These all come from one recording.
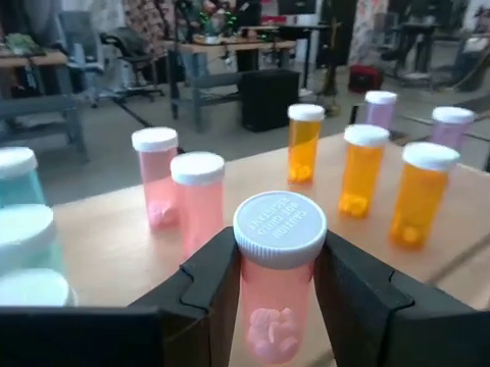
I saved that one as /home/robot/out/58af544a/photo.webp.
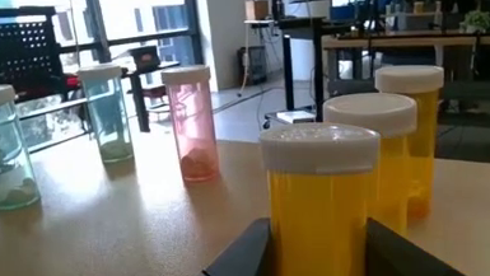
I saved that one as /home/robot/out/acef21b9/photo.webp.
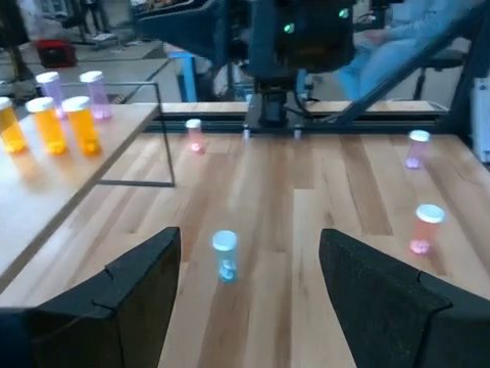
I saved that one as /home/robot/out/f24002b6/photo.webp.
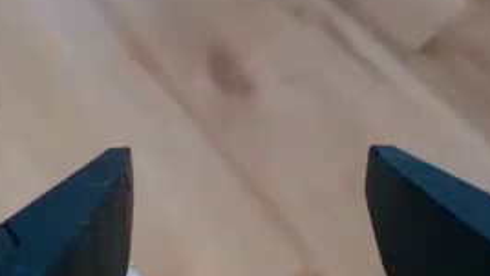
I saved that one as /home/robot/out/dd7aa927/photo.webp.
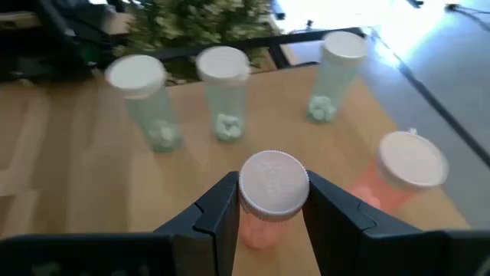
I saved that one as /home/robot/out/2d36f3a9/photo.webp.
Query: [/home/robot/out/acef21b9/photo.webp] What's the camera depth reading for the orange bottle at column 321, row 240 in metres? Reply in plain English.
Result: It's roughly 0.08 m from the lens.
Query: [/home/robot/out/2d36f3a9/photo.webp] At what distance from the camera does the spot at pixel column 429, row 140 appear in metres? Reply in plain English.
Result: Roughly 1.39 m from the viewpoint.
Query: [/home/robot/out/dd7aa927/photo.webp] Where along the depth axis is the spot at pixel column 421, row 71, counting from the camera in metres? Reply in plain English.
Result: Somewhere near 0.28 m.
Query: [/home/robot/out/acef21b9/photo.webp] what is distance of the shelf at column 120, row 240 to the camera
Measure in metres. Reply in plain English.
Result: Roughly 0.18 m.
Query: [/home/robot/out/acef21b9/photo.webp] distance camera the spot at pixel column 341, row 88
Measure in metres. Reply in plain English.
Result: It's 2.64 m away.
